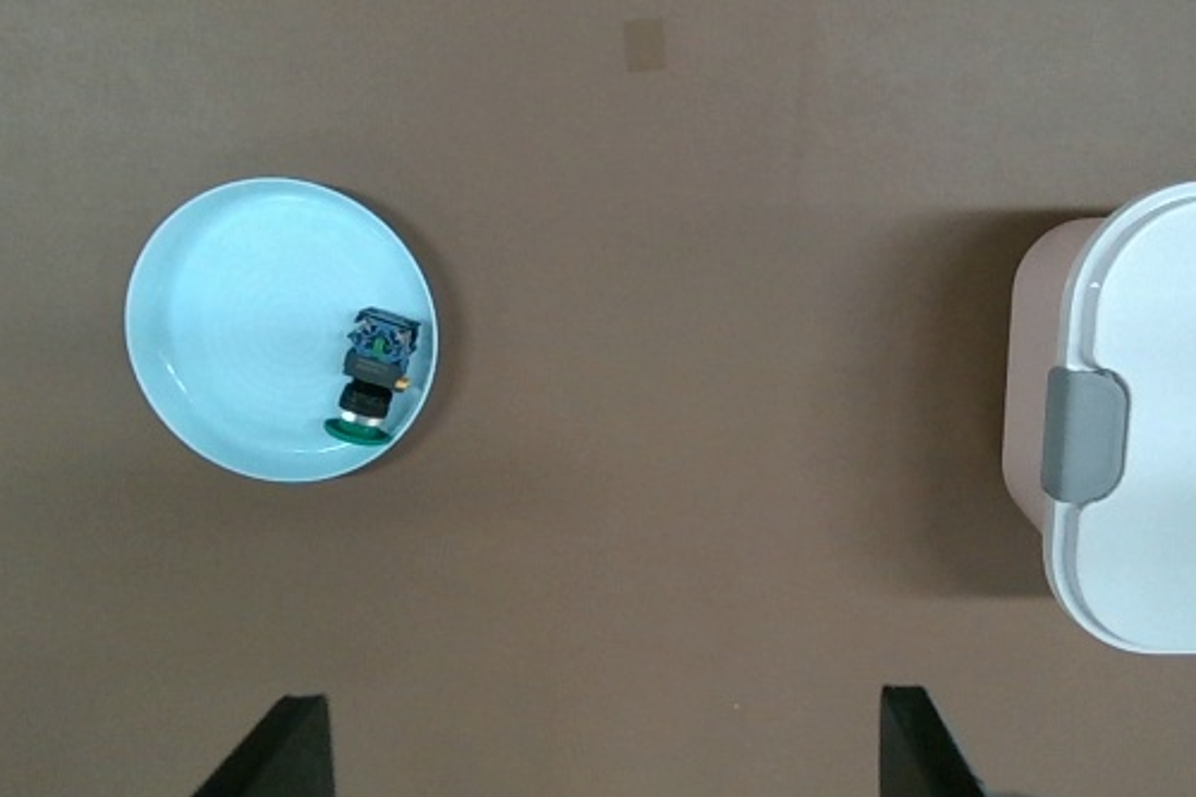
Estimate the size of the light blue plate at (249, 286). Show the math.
Real size ≈ 18.4 cm
Opposite edges: (127, 330), (436, 330)
Size in the image = 436 - 127 = 309 px
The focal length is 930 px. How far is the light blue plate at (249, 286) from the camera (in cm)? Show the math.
Distance = focal length * real size / size in the image = 930 * 18.4 / 309 = 55.4 cm
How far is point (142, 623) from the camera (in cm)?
60.4
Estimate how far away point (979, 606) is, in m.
0.622
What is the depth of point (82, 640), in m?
0.605
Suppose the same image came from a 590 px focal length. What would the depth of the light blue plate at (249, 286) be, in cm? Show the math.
Distance = focal length * real size / size in the image = 590 * 18.4 / 309 = 35.1 cm
